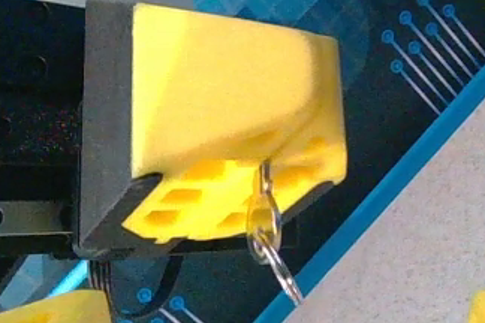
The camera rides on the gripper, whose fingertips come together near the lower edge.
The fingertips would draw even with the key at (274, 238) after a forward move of 0.025 metres.
